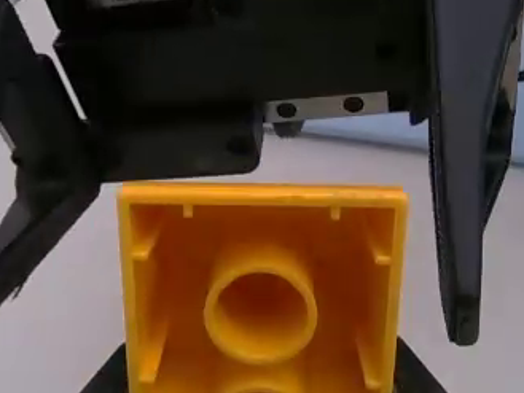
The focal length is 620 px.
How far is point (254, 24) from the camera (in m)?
0.157
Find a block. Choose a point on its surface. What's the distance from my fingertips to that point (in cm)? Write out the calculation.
Where the fingertips would meet: pixel (266, 373), depth: about 9.5 cm
Block: pixel (262, 288), depth: about 8.2 cm
Ahead = object depth - fingertip depth = 8.2 - 9.5 = -1.3 cm
Right of the fingertips: about -0.1 cm
Down from the fingertips: about -1.6 cm
Straight-line distance = sqrt(ahead^2 + right^2 + down^2) = sqrt((-1.3)^2 + (-0.1)^2 + (-1.6)^2) = 2.1 cm
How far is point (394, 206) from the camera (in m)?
0.071
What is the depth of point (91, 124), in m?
0.181
